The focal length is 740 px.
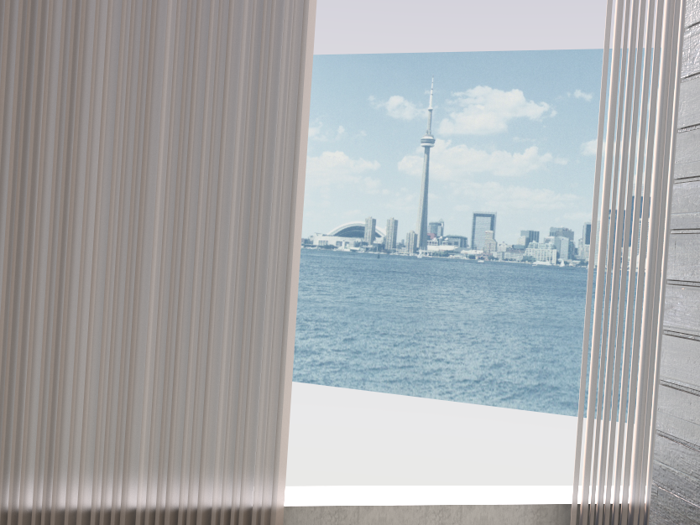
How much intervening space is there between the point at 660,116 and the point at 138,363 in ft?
5.85

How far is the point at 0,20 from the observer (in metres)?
1.95

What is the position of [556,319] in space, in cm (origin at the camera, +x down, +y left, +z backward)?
(232, -831, -3010)

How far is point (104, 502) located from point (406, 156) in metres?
30.6

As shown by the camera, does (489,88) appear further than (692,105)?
Yes

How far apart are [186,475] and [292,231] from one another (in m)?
0.75

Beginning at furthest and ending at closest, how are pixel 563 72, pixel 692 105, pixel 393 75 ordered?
1. pixel 393 75
2. pixel 563 72
3. pixel 692 105

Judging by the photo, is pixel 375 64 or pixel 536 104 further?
pixel 375 64

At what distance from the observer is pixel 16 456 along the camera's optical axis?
1985 mm

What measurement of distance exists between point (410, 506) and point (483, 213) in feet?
96.2

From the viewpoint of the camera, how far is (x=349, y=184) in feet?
107

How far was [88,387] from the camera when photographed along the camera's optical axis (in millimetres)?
2014

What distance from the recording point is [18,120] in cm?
197

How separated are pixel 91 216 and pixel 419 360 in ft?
99.4

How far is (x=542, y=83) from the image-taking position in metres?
30.3

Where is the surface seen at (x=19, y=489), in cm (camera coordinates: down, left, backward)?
(62, 89, -201)

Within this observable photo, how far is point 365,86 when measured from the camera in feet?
107

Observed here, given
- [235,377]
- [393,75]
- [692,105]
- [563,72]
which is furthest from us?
[393,75]

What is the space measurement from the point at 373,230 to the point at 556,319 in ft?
28.0

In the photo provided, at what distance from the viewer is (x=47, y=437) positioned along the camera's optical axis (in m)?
2.00

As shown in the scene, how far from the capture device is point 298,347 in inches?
1316

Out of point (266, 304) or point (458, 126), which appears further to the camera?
point (458, 126)

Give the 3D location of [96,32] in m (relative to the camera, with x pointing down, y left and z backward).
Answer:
(-0.62, 0.68, -2.00)
